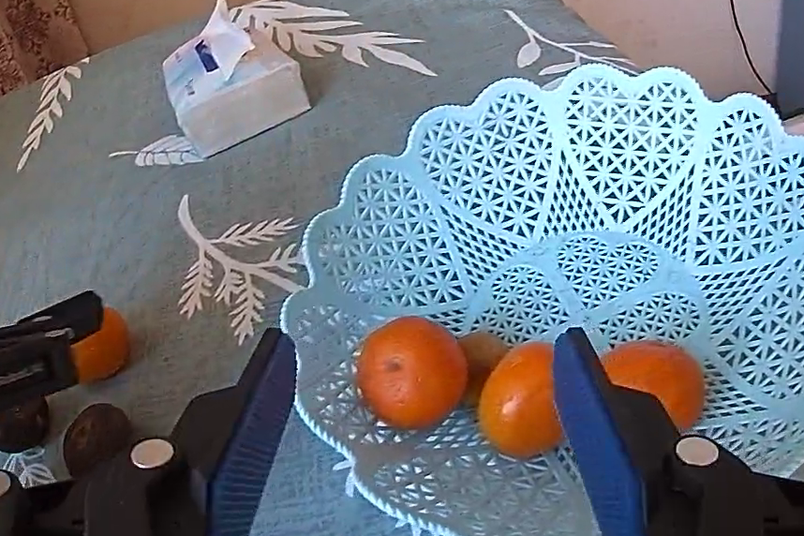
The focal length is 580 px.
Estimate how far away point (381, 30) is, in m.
0.503
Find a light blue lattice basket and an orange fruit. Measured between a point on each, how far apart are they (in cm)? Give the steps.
Light blue lattice basket: at (620, 206), depth ≈ 26.2 cm
Orange fruit: at (412, 363), depth ≈ 18.4 cm
Difference across the image ≈ 11.0 cm
Depth difference = 26.2 - 18.4 = 7.8 cm
Straight-line distance = √(difference across the image² + depth difference²) = √(11.0² + 7.8²) = 13.5 cm
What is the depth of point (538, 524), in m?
0.142
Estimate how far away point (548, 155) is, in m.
0.278
